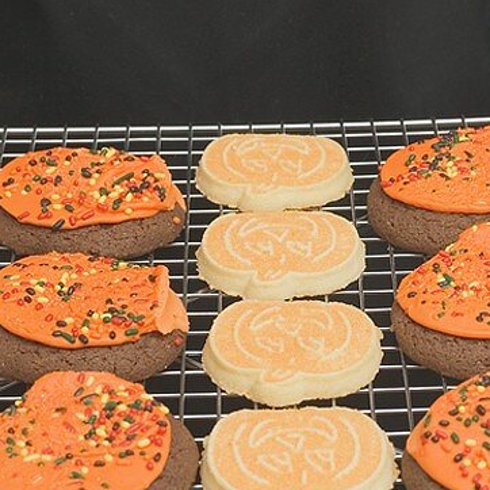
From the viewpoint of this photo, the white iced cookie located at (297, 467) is 88.5 centimetres away.
